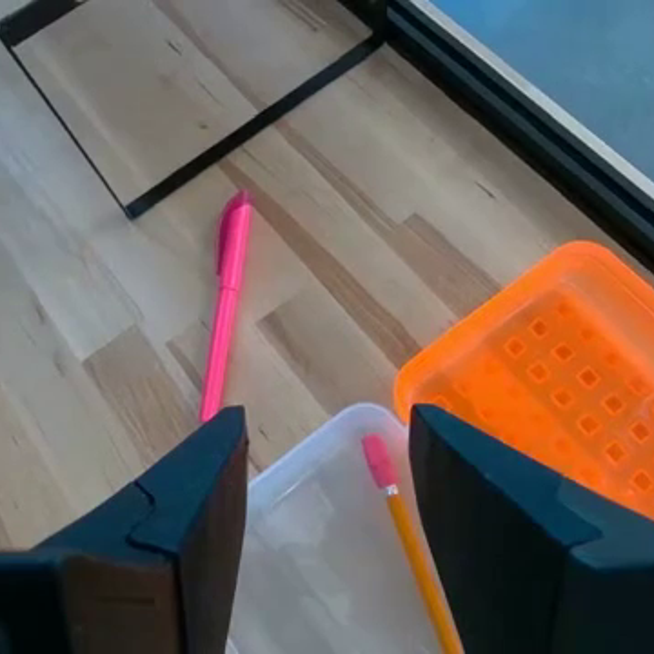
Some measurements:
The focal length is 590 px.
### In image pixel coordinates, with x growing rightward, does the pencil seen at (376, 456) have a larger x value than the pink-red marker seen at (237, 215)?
Yes.

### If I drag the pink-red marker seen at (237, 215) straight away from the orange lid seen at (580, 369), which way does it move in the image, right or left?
Left.

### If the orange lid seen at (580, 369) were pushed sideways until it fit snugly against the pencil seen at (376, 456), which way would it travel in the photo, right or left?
Left.

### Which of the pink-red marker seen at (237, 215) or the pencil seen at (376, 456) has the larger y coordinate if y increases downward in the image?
The pencil.

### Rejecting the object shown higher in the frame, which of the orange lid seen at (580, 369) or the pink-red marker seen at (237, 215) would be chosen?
The orange lid.

